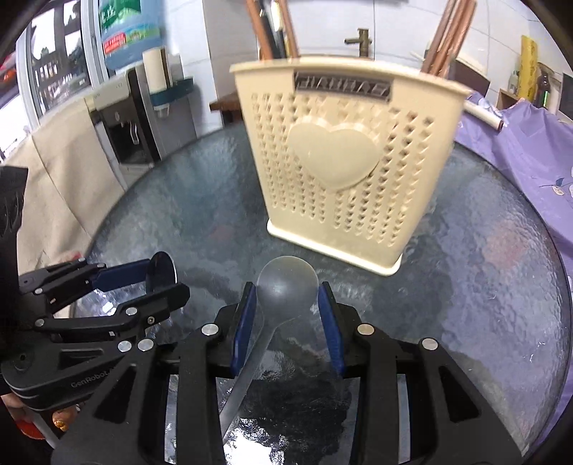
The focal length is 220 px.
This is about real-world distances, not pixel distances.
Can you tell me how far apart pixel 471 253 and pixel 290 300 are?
21.2cm

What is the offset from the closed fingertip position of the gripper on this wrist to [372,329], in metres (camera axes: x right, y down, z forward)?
(0.033, 0.003, -0.053)

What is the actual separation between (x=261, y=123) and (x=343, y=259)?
13.0 cm

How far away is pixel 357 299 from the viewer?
0.17 m

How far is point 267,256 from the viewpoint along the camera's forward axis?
203 mm

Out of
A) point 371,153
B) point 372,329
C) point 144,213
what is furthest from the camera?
point 144,213

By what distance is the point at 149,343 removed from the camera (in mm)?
65

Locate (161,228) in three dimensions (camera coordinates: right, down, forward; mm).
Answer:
(-155, -3, 243)

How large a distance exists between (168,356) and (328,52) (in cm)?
118.2

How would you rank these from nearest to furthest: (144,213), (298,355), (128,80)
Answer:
(298,355)
(144,213)
(128,80)

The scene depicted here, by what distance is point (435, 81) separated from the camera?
0.209ft

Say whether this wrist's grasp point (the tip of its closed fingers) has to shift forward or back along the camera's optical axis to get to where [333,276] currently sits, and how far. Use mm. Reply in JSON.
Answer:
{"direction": "forward", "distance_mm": 53}

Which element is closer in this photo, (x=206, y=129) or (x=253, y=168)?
(x=253, y=168)

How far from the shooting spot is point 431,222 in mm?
216

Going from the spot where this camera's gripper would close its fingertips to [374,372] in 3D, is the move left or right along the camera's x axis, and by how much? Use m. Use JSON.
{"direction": "right", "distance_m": 0.026}

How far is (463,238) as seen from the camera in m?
0.19

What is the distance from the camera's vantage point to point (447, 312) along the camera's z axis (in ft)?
0.47

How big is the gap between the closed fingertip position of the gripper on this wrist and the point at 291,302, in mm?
10

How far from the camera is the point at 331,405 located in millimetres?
111

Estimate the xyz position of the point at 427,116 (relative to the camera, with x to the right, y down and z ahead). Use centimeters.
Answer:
(6.8, -5.5, 7.9)

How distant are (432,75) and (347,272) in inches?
6.85

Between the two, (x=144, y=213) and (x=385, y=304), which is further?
(x=144, y=213)

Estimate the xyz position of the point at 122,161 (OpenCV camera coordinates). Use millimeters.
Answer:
(-779, -331, 798)

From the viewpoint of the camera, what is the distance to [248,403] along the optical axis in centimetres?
11.5

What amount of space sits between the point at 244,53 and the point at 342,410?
1204mm

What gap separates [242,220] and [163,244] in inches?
3.83

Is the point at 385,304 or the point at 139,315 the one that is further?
the point at 385,304
